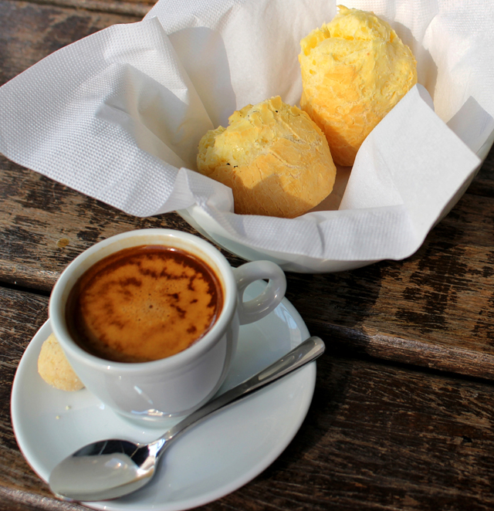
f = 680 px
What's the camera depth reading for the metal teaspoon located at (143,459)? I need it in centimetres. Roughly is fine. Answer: 24 centimeters
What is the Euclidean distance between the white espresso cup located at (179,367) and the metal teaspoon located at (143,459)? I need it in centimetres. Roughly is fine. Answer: 4 centimeters
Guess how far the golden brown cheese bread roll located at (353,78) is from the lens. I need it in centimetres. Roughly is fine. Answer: 32 centimeters
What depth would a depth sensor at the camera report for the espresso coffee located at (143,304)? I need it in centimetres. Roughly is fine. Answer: 25 centimeters
